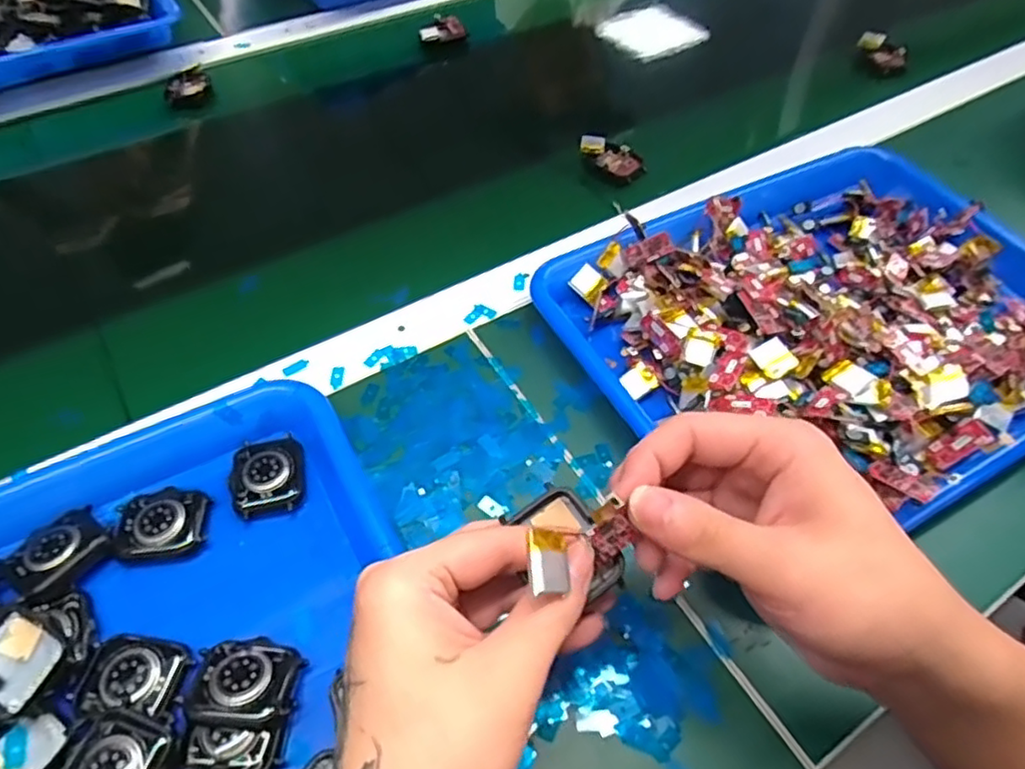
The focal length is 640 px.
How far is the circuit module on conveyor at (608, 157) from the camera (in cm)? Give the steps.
Endpoints: (579, 141), (644, 172)
True size ≈ 6.0 cm
Apparent size = √((644 - 579)² + (172 - 141)²) = 72 px
Depth = focal length · true size / apparent size = 640 · 6.0 / 72 = 53.3 cm
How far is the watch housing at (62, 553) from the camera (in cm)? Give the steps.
Endpoints: (15, 591), (98, 521)
True size ≈ 5.3 cm
Apparent size = √((98 - 15)² + (591 - 521)²) = 109 px
Depth = focal length · true size / apparent size = 640 · 5.3 / 109 = 31.1 cm
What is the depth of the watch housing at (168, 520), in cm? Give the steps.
Endpoints: (114, 529), (206, 529)
True size ≈ 4.7 cm
Apparent size = 206 - 114 = 92 px
Depth = focal length · true size / apparent size = 640 · 4.7 / 92 = 32.7 cm
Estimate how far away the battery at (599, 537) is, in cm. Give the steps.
Endpoints: (528, 537), (637, 537)
True size ≈ 3.9 cm
Apparent size = 637 - 528 = 109 px
Depth = focal length · true size / apparent size = 640 · 3.9 / 109 = 22.9 cm
